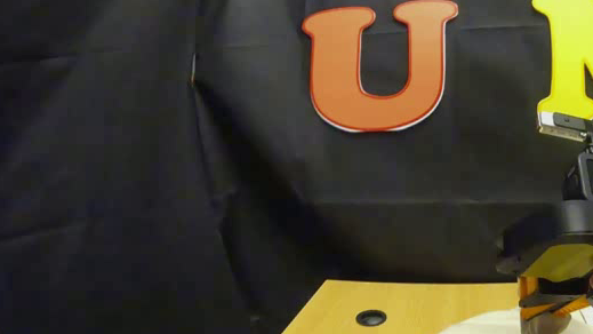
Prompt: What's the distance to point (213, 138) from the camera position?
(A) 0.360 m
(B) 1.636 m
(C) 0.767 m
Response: (C)

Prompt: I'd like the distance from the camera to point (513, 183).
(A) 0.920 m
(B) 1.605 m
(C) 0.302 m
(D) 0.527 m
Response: (D)

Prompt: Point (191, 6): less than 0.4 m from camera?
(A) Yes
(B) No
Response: (B)

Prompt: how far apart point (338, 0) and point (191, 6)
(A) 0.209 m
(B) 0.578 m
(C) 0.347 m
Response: (C)

